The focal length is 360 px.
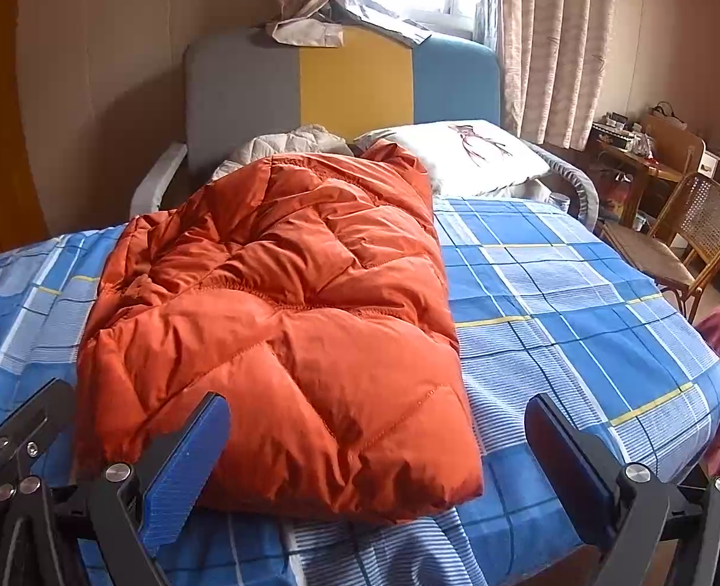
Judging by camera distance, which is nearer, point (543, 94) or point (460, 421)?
point (460, 421)

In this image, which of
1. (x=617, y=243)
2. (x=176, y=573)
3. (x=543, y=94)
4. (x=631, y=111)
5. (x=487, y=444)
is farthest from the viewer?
(x=631, y=111)

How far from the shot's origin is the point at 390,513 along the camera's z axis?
0.16 m

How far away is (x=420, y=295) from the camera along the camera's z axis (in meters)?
0.25

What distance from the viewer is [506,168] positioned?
906mm

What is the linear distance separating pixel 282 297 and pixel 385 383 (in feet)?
0.29

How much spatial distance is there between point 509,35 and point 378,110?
2.083ft

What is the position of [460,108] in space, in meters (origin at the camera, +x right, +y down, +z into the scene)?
(0.349, -0.657, 1.148)

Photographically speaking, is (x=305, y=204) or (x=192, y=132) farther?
(x=192, y=132)

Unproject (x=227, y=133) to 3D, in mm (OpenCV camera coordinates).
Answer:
(-424, -503, 1026)

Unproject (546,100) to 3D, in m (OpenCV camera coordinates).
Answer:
(0.773, -0.818, 1.240)

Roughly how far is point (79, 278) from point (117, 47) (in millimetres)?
1313

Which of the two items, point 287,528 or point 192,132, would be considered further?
point 192,132

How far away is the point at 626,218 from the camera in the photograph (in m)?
1.32

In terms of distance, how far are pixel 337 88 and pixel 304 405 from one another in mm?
1125

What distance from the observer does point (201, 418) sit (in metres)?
0.10

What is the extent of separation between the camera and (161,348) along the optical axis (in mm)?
162

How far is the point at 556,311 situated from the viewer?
391mm

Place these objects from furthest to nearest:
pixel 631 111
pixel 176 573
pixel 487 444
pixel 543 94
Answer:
pixel 631 111, pixel 543 94, pixel 487 444, pixel 176 573

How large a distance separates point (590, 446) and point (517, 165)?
1.01 meters

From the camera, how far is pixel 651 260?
2.934 ft

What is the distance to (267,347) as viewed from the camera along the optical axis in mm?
181

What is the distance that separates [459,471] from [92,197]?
5.802 feet
